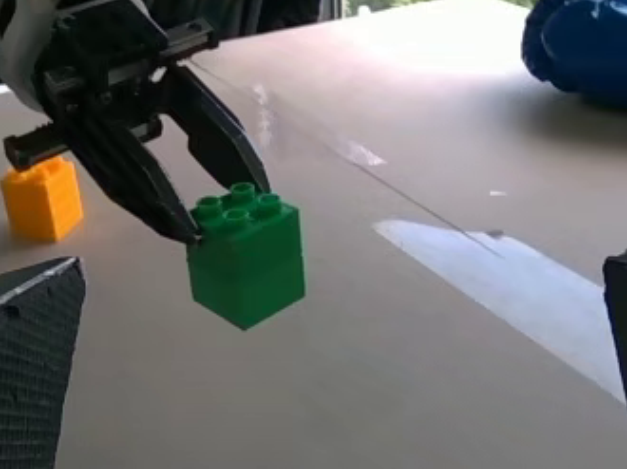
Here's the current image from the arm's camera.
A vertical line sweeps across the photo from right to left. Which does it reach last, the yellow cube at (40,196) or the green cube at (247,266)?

the yellow cube

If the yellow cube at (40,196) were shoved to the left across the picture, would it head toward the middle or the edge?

the edge

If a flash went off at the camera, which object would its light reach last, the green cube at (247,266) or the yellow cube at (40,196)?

the yellow cube

